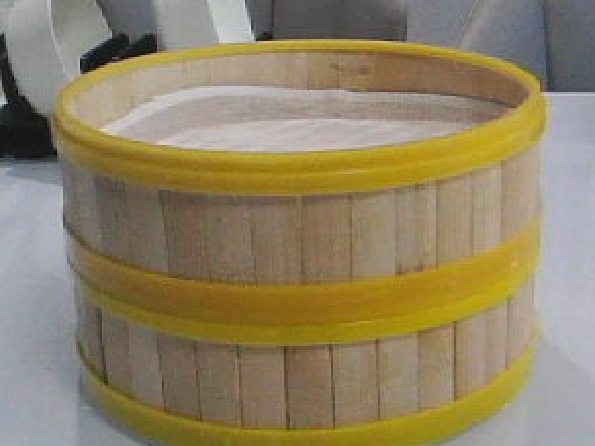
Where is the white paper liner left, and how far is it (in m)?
(236, 115), 0.541 m
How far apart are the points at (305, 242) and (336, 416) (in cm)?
7.2
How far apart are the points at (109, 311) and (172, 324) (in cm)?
3.7
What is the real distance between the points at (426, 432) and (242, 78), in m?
0.24
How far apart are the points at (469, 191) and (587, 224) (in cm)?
28.2
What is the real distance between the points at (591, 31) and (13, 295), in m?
0.74
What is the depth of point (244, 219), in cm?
36.5
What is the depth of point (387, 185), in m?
0.37
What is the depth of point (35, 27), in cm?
73.8
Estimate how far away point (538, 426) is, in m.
0.43
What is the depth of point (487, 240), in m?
0.40
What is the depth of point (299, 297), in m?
0.38
